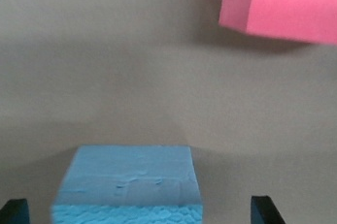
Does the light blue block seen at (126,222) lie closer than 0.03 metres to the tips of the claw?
Yes
